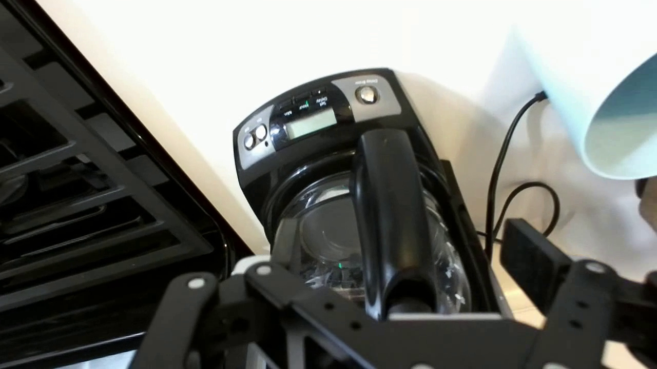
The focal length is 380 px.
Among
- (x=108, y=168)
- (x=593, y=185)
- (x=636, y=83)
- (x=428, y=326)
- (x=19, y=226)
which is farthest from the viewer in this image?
(x=593, y=185)

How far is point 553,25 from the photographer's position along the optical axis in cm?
21.7

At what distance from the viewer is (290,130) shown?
268 millimetres

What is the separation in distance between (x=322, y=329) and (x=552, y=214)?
1.370 feet

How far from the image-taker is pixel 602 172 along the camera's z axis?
0.651 feet

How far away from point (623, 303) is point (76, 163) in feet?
1.170

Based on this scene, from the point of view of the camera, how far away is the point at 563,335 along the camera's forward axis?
80 mm

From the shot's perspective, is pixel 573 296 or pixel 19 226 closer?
pixel 573 296

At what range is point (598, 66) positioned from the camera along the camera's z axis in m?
0.174

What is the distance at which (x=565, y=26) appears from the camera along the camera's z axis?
20.6 centimetres

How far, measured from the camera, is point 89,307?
0.449 metres

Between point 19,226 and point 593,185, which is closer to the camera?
point 19,226

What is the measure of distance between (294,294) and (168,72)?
237 mm

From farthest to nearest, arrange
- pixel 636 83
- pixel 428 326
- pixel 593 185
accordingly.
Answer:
pixel 593 185 > pixel 636 83 > pixel 428 326

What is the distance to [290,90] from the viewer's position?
28.2 cm

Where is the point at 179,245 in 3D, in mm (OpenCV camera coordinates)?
(-152, 59, 379)

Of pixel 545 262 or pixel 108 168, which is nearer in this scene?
pixel 545 262

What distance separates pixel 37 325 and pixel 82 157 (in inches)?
11.98

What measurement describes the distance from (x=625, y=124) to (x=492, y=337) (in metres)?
0.204

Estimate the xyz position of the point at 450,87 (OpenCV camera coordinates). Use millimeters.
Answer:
(96, -79, 302)

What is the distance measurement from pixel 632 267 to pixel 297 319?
587mm

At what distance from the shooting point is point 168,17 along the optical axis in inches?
9.81

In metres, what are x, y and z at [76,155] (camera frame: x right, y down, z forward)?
(-0.199, -0.024, 0.295)
